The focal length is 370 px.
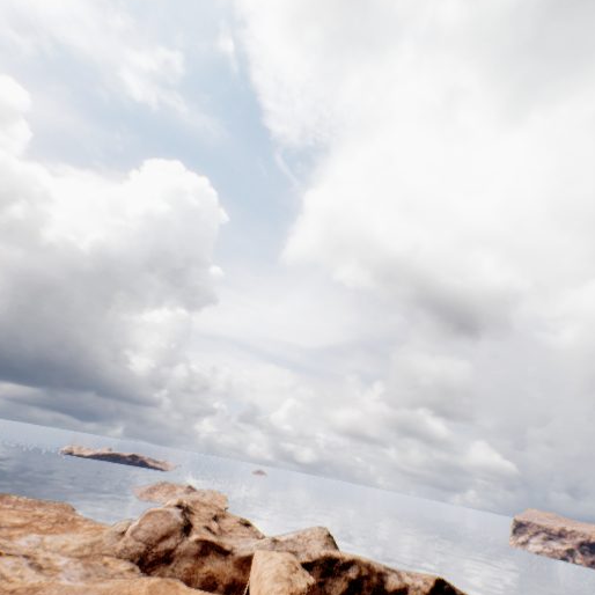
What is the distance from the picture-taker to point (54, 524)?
134ft

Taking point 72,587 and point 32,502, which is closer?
point 72,587

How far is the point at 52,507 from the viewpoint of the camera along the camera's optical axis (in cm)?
4495

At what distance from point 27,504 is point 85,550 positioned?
1412cm

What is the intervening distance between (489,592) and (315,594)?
66.9 metres

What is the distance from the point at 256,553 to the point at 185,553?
7925 millimetres

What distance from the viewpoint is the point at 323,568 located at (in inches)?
1447

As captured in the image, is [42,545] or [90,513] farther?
[90,513]

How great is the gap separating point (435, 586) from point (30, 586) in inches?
1456

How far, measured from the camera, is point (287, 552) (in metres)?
36.2

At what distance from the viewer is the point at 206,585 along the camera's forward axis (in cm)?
3401

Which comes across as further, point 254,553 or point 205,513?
point 205,513

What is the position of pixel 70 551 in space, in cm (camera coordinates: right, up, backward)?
(-2243, -2567, -3505)

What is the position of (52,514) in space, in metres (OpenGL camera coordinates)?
(-29.42, -26.84, -43.15)

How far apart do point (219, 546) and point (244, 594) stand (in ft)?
16.5

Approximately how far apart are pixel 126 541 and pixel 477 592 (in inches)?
2837

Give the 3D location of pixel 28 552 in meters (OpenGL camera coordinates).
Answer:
(-21.44, -20.82, -28.37)

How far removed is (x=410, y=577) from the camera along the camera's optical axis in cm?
3777

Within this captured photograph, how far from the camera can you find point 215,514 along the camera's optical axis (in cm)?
5489

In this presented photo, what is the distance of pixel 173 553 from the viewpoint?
3604 cm

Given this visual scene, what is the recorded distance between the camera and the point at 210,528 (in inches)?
1700

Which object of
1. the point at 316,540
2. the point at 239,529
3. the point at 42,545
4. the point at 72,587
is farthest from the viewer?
the point at 239,529

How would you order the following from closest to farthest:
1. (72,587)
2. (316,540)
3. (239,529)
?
(72,587)
(316,540)
(239,529)
